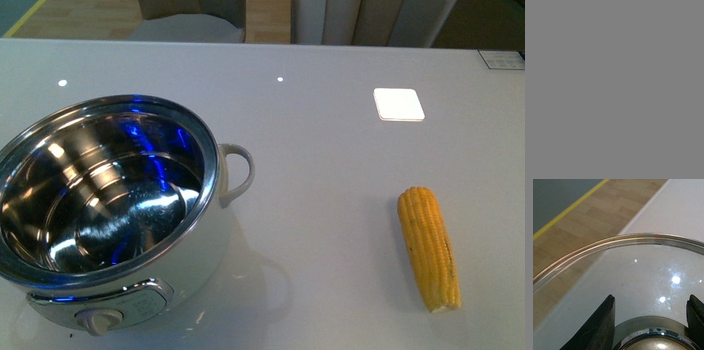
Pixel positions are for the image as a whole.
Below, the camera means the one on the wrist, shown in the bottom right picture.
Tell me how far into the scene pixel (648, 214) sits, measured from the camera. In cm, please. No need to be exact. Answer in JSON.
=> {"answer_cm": 40}
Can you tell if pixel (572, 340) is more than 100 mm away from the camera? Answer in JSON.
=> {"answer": false}
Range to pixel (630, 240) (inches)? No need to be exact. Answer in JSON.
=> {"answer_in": 7}
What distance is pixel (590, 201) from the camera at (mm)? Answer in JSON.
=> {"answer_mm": 1730}
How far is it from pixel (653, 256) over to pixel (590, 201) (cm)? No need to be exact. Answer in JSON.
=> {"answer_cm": 168}
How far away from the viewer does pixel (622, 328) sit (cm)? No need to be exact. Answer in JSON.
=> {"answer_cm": 8}
